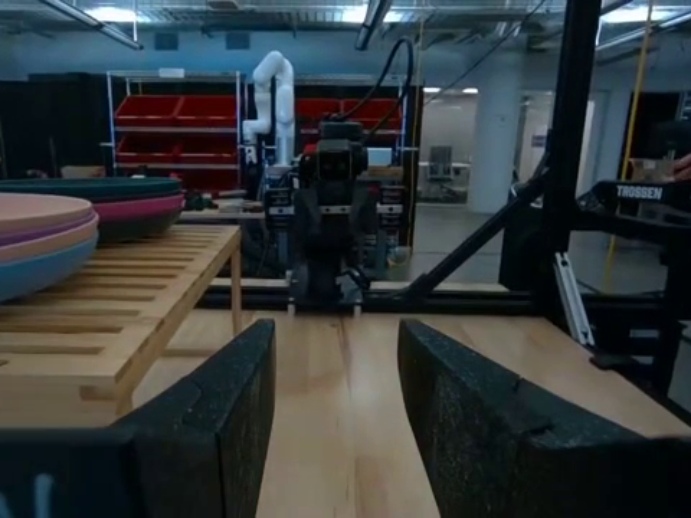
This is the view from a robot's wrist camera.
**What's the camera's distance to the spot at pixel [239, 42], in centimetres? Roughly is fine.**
I'd estimate 480 centimetres.

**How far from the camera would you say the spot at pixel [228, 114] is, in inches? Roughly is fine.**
154 inches from the camera.

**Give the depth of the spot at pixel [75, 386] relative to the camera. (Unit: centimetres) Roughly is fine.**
It's about 19 centimetres away.

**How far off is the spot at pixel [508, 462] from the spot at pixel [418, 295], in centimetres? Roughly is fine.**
Close to 72 centimetres.

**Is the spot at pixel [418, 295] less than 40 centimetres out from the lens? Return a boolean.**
False

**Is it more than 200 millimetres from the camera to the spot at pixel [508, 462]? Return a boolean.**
False

